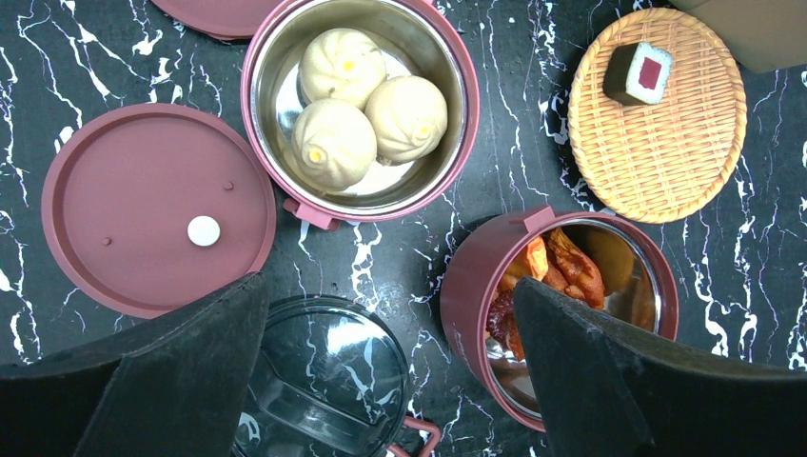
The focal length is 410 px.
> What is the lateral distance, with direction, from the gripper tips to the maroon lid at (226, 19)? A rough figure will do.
Looks like 0.11 metres to the left.
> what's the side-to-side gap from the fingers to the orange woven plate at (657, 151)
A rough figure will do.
Approximately 0.23 metres to the right.
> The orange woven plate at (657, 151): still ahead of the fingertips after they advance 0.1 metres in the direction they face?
Yes.
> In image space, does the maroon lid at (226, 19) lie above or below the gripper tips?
The maroon lid at (226, 19) appears above the gripper tips in the photo.
